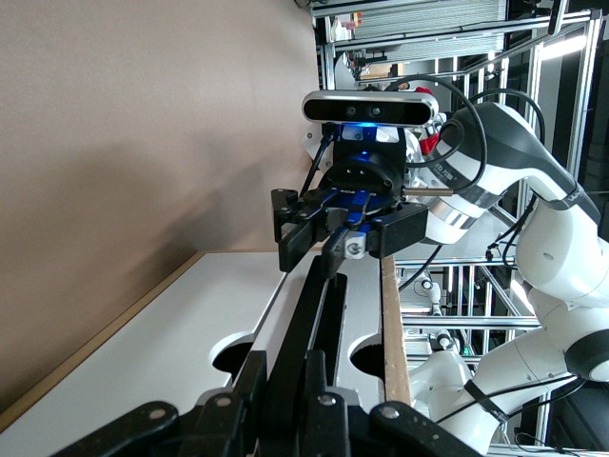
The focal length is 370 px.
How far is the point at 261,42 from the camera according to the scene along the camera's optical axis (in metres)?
0.658

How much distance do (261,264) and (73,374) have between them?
17.3 centimetres

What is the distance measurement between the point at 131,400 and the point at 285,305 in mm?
115

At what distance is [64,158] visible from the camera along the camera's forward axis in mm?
238

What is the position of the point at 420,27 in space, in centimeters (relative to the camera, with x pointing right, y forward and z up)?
(53.0, 172.2, 96.7)

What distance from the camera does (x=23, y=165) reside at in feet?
0.689

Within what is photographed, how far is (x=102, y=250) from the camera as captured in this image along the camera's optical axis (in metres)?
0.269

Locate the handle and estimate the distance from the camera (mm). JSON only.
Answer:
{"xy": [310, 314], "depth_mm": 200}

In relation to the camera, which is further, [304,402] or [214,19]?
[214,19]

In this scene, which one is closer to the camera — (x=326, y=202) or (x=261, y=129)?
(x=326, y=202)

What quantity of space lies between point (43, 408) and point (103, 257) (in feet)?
0.340

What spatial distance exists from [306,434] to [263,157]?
59.2cm

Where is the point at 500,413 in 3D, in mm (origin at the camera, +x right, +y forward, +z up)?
(340, 645, -320)

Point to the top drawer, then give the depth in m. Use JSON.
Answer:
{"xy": [171, 334], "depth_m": 0.259}

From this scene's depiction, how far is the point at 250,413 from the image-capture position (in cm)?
12.5

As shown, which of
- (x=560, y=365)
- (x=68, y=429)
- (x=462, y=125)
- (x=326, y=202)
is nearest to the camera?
(x=68, y=429)

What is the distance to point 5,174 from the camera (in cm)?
20.0

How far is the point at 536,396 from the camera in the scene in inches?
24.02

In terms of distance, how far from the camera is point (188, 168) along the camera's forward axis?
0.396m
